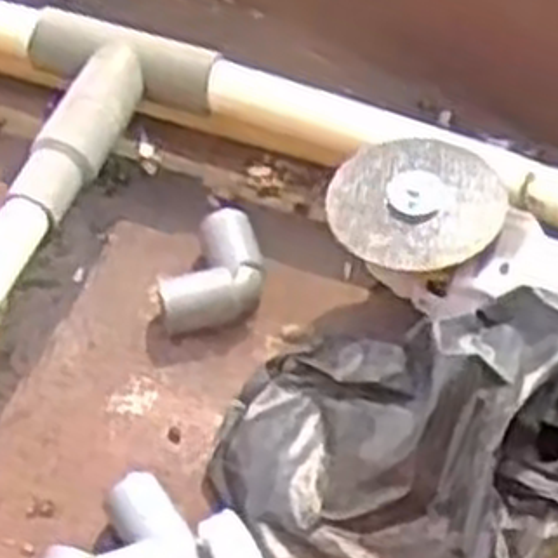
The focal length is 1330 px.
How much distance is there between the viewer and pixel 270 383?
2.458 ft

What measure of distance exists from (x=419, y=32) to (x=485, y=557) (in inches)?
15.80

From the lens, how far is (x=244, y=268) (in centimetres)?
78.7

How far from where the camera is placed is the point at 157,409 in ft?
2.513

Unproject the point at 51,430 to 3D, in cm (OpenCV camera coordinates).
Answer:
(-12.9, 8.6, 75.2)

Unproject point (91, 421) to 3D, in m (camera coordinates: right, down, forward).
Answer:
(-0.108, 0.082, 0.760)

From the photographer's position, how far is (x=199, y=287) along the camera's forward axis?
77.7 cm

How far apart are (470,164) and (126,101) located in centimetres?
20.5

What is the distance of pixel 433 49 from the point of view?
35.36 inches

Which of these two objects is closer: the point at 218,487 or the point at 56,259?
the point at 218,487

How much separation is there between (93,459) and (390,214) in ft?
0.706

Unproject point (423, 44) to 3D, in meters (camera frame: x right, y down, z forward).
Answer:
(0.096, -0.154, 0.900)

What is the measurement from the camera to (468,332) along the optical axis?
0.675 m

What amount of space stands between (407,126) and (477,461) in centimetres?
23.6

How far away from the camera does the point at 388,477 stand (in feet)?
2.154

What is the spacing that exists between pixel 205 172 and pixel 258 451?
0.774 feet

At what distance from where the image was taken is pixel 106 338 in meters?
0.794

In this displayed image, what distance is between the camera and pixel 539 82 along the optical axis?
0.870m
